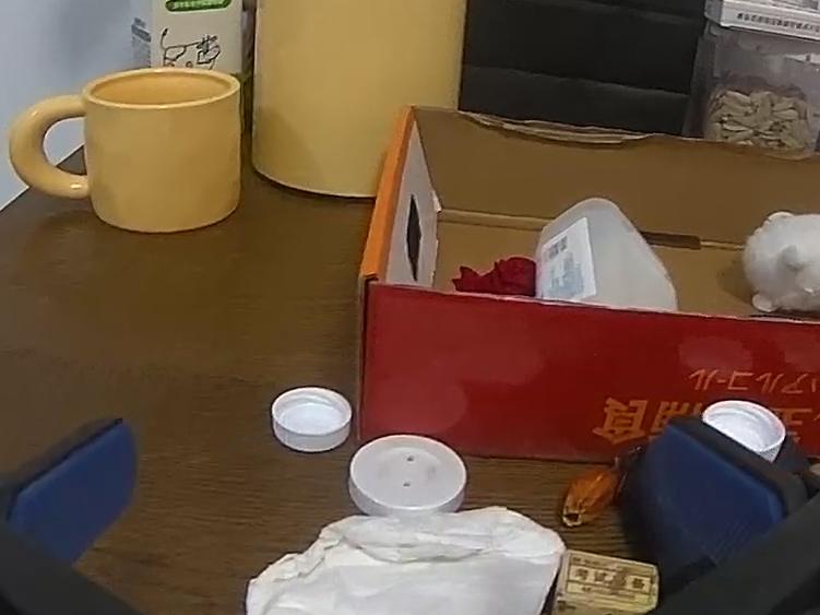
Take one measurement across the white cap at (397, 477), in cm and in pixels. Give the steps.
Physical span ≈ 4.0 cm
Edge pixels: (348, 477), (467, 477)
Span in pixels = 467 - 348 = 119 px
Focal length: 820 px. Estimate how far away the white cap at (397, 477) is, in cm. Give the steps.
Depth = focal length * physical span / span in pixels = 820 * 4.0 / 119 = 27.6 cm
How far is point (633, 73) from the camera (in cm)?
60.6
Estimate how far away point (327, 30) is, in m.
0.47
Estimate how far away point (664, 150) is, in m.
0.47
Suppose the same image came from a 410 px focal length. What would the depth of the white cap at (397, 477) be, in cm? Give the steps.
Depth = focal length * physical span / span in pixels = 410 * 4.0 / 119 = 13.8 cm
